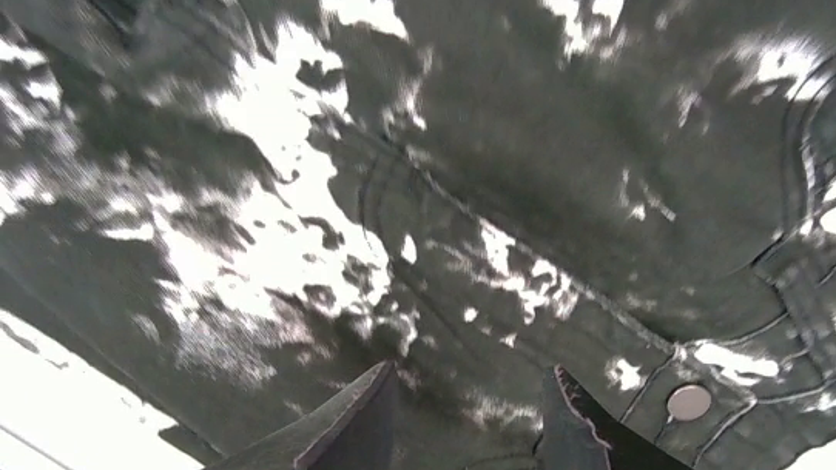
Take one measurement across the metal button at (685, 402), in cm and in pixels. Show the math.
True span ≈ 1.7 cm
Edge pixels: (668, 409), (709, 395)
Span in the image = √((709 − 668)² + (409 − 395)²) = 43 px
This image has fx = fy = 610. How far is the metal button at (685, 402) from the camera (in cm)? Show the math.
Distance = focal length × true span / span in the image = 610 × 1.7 / 43 = 24.1 cm
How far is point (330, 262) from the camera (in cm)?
22.6
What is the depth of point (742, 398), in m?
0.247
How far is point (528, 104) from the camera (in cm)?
19.7
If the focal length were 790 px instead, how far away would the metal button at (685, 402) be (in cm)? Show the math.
Distance = focal length × true span / span in the image = 790 × 1.7 / 43 = 31.2 cm
